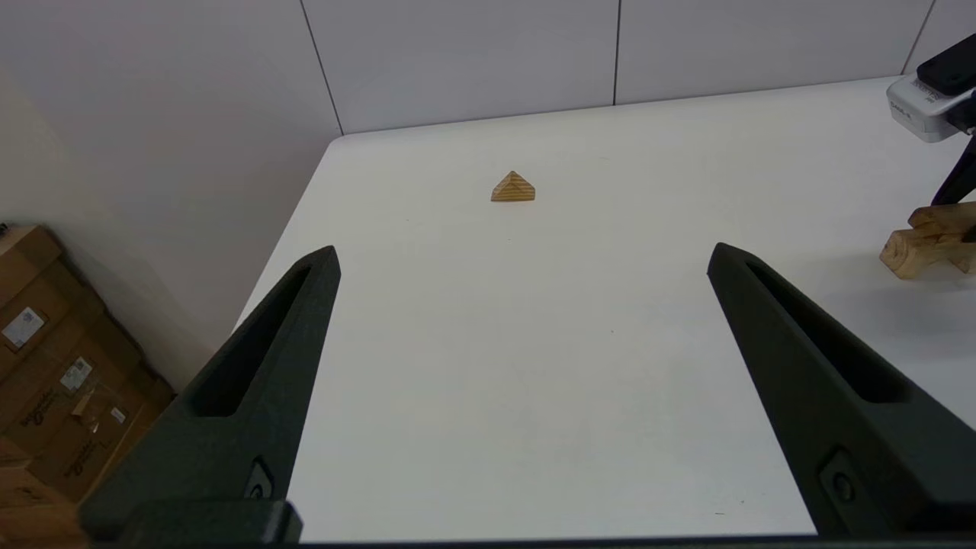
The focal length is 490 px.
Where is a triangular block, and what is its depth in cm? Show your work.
Position in the image: (513, 187)
Opposite edges: (496, 186), (533, 186)
Size in pixels = 533 − 496 = 37 px
Actual size ≈ 4.1 cm
Distance from the camera = focal length × actual size ÷ size in pixels = 490 × 4.1 ÷ 37 = 54.3 cm
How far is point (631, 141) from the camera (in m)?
0.615
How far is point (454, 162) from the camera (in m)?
0.616
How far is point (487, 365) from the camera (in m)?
0.374
